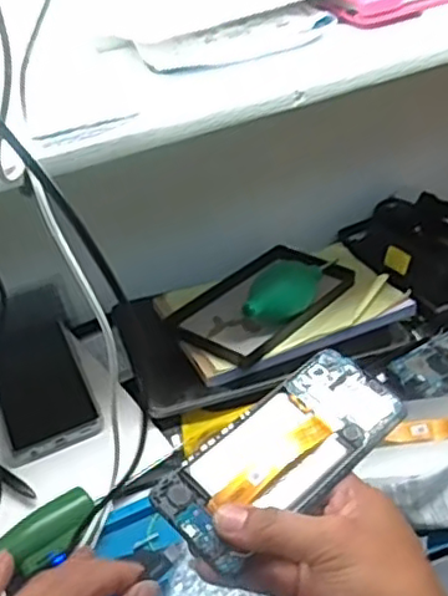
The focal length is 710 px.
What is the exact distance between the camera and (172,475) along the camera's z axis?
1.370 feet

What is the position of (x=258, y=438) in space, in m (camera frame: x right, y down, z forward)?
(0.021, 0.085, 0.427)

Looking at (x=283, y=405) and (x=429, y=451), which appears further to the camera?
(x=429, y=451)

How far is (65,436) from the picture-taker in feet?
1.926

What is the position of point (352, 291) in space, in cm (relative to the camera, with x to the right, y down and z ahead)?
(12.7, -0.6, 70.0)

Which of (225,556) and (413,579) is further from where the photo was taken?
(225,556)

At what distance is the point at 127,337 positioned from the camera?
66.3 centimetres

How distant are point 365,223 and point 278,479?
1.372 feet

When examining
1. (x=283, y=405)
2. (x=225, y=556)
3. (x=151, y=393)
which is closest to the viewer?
(x=225, y=556)

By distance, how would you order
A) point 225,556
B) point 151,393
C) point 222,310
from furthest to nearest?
point 222,310 > point 151,393 > point 225,556

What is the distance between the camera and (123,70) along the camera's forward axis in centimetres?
54.8

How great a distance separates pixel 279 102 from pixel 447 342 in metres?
0.280

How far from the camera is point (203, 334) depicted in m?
0.637

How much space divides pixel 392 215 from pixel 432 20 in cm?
23.4

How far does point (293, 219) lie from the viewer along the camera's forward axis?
0.793 m

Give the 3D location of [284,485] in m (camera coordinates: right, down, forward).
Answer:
(0.035, 0.110, 0.409)

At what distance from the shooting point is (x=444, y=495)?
1.632 ft

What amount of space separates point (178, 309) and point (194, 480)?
28.3 cm

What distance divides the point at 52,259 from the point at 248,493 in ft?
1.213

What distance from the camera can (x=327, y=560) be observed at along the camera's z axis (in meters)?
0.344

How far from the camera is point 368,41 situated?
0.546 m

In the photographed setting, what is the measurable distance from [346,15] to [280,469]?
357 mm
